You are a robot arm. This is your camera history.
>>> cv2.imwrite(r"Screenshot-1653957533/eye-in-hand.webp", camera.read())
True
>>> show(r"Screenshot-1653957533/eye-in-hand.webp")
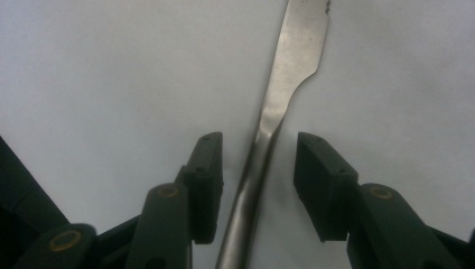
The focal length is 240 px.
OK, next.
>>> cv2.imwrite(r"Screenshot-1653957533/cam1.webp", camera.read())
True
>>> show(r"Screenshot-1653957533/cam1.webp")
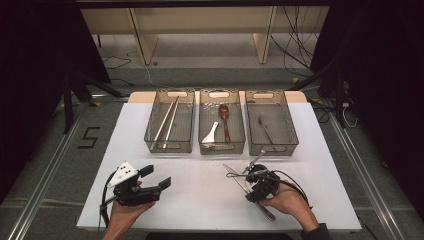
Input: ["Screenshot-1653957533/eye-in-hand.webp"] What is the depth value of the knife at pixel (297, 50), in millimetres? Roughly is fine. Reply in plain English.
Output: Estimated at 112 millimetres.
